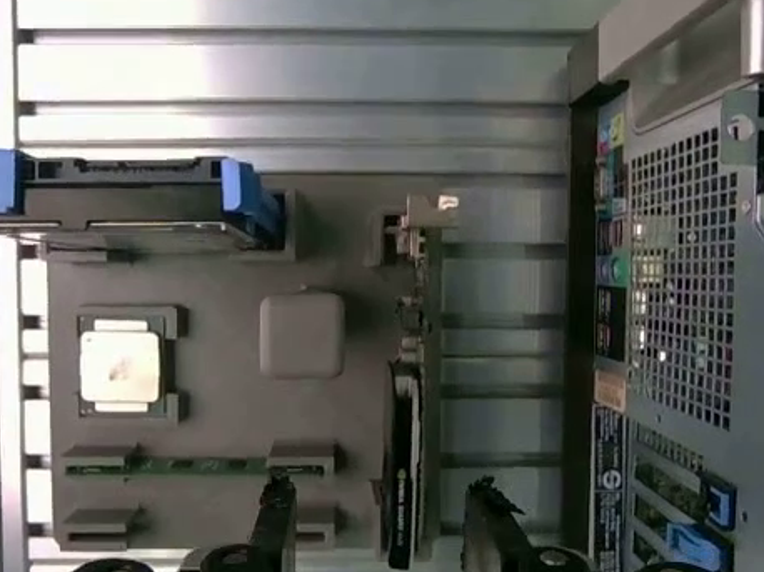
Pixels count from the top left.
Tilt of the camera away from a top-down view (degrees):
3
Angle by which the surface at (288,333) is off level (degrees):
2
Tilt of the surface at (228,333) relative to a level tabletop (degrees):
1
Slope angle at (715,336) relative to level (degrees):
90
